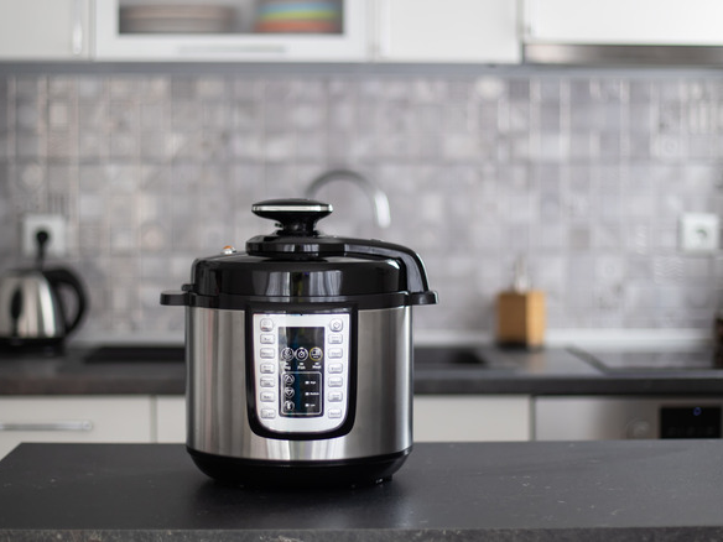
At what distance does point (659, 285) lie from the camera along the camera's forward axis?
2.75 m

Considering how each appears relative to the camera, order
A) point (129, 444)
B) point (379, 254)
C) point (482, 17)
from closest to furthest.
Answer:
point (379, 254)
point (129, 444)
point (482, 17)

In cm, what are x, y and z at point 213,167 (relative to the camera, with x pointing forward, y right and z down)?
(271, -40, -28)

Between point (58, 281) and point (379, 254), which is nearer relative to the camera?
point (379, 254)

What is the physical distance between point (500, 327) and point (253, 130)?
86cm

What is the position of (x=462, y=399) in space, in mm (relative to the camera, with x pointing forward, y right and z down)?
(2175, 222, 282)

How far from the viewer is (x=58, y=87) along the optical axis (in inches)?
106

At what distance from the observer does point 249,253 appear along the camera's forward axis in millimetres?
1106

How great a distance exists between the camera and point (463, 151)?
2721mm

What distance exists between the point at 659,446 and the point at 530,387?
2.90 feet

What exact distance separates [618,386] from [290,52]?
110 centimetres

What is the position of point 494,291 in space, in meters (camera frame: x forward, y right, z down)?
(2.74, 0.37, 0.06)

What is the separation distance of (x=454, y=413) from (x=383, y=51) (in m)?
0.89

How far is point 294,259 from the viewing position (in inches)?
42.0

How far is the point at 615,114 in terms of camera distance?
2722 millimetres

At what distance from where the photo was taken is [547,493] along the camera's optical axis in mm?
1059

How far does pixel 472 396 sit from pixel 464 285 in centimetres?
61

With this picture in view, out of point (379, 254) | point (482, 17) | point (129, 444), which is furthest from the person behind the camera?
point (482, 17)

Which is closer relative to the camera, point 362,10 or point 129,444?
point 129,444

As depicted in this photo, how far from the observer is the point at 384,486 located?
1.09m

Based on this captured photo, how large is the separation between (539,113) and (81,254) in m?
1.31

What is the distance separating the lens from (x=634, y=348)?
8.69ft
